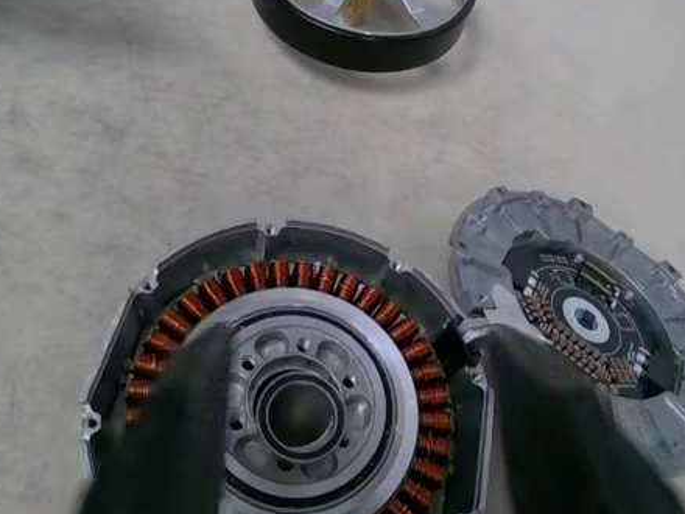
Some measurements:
d(the motor housing at 287,419, point 52,73) (centimetres)	14
Euclidean distance point 363,307 to point 260,111 (centimetres)	9
camera-to-point 363,307 distance (centimetres)	15
